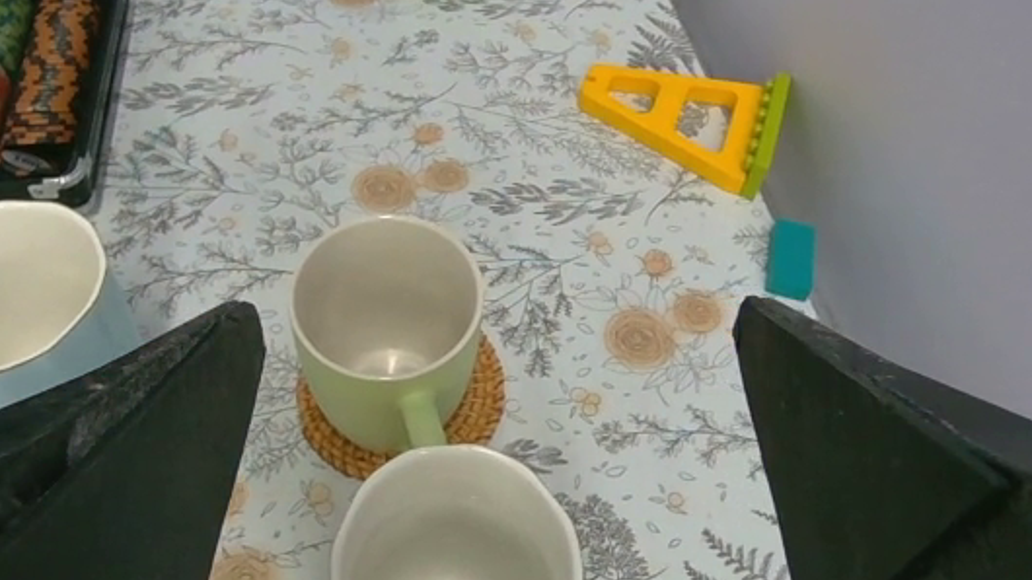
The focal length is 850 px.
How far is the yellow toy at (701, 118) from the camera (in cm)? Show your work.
Real span ≈ 13.4 cm
Opposite edges: (581, 86), (775, 138)
Span in pixels = √((775 - 581)² + (138 - 86)²) = 201 px
Depth = focal length × real span / span in pixels = 850 × 13.4 / 201 = 56.7 cm
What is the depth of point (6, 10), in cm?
54.1
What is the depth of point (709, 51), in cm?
69.5
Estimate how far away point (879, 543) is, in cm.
9.4
